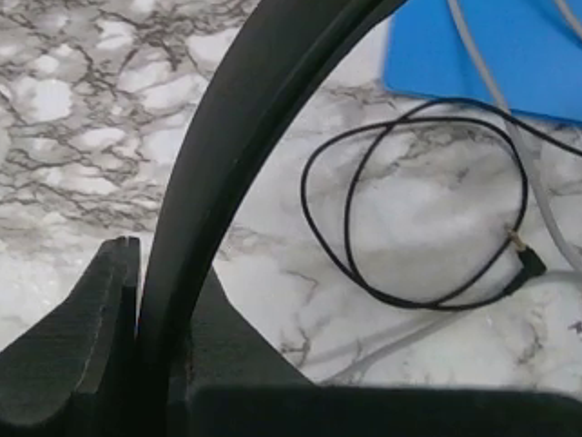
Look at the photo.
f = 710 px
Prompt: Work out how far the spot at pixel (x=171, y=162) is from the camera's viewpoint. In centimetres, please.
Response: About 33.5 centimetres

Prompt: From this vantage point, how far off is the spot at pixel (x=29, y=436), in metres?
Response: About 0.041 metres

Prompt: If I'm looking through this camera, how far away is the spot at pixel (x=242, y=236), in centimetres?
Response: About 33.6 centimetres

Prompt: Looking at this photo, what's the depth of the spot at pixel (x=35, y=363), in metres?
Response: About 0.080 metres

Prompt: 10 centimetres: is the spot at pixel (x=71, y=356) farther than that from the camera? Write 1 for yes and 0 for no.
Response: 0

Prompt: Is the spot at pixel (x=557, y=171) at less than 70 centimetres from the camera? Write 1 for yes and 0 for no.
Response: 1

